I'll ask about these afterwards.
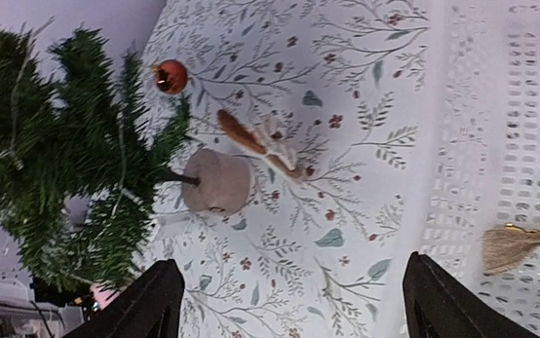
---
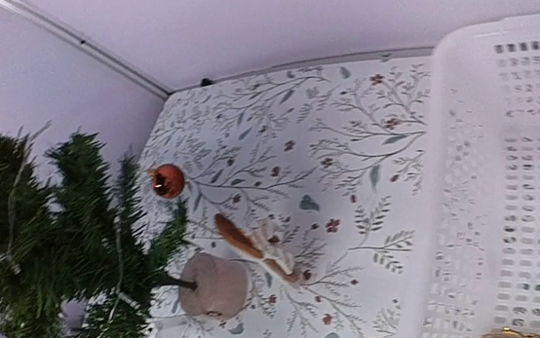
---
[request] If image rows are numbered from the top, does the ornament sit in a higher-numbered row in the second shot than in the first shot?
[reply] yes
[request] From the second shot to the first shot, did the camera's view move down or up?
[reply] down
